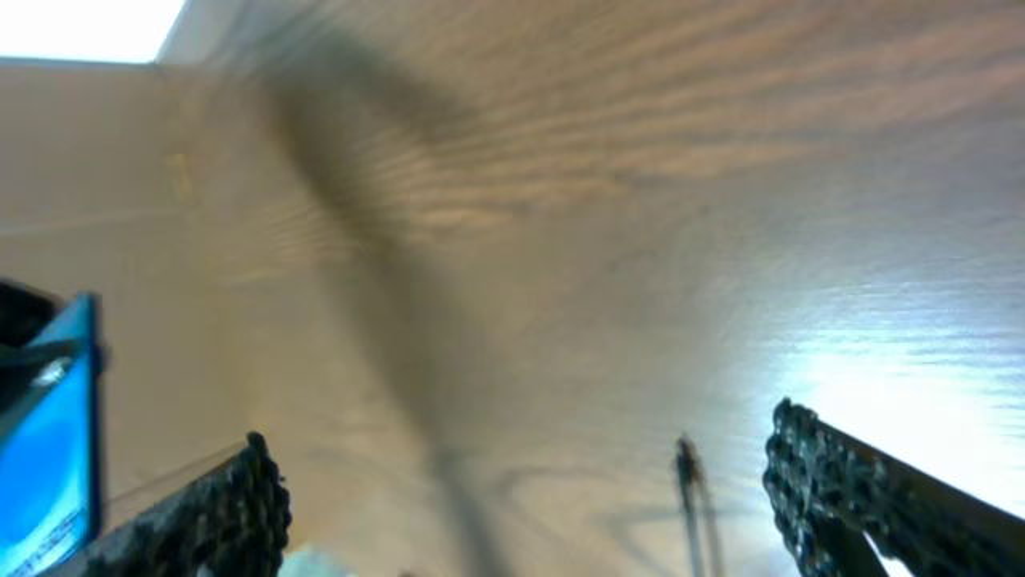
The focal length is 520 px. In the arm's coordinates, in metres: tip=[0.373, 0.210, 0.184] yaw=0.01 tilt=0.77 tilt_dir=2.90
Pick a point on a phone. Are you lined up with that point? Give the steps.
Phone: pixel (52, 502)
Where the gripper would land if lowered straight down: (803, 286)
Gap right in the image ≈ -0.213 m
Gap up in the image ≈ -0.088 m
Image right, in the arm's axes = (cos(yaw), sin(yaw)) = (cos(0.01), sin(0.01)) = (1.000, 0.010)
Image up, in the arm's axes = (-sin(yaw), cos(yaw)) = (-0.010, 1.000)
Move = gap right * image right + gap up * image up = -0.213 * (1.000, 0.010) + (-0.088) * (-0.010, 1.000) = (-0.212, -0.090) m
Goal = tip + move = (0.373, 0.210) + (-0.212, -0.090) = (0.161, 0.120) m
Length of the move = sqrt((-0.212)^2 + (-0.090)^2) = 0.230 m
Lined up (within 0.02 m)? 0.230 >= 0.02, so no
